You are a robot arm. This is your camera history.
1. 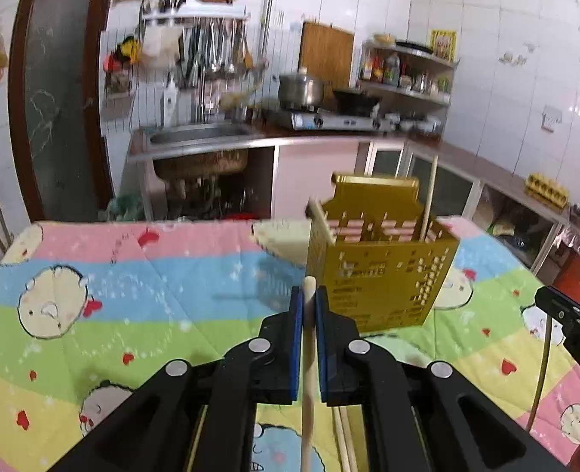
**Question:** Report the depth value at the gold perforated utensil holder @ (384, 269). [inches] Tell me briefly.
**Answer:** Around 9.7 inches.

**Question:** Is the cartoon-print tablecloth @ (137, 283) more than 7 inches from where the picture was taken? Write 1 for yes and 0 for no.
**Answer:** 1

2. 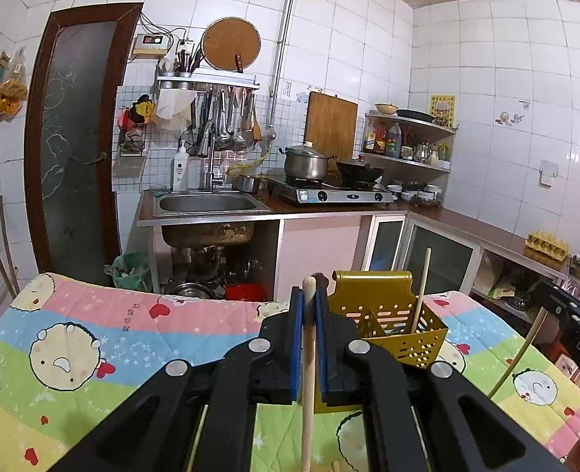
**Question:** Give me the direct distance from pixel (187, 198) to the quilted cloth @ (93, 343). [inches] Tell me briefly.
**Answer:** Just about 40.2 inches.

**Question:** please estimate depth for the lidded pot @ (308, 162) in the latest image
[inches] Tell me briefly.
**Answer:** Approximately 53.1 inches.

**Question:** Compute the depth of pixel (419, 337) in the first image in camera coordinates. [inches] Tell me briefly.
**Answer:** 11.3 inches.

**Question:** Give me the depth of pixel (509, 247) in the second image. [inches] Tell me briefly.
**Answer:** It's 40.6 inches away.

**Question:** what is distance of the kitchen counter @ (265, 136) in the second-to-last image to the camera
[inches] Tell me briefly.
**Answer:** Somewhere near 42.8 inches.

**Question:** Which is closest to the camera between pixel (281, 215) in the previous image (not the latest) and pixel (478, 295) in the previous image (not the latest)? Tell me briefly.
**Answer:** Pixel (478, 295) in the previous image (not the latest), by the look of it.

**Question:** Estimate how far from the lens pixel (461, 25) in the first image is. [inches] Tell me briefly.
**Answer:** It's roughly 47.9 inches from the lens.

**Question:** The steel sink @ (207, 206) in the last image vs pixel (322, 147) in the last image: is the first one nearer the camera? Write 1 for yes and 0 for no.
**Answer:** 1

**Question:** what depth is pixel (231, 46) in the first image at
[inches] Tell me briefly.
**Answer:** Approximately 46.0 inches.

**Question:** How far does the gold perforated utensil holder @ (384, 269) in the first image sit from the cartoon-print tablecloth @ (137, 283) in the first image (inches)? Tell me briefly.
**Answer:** Looks like 12.4 inches.

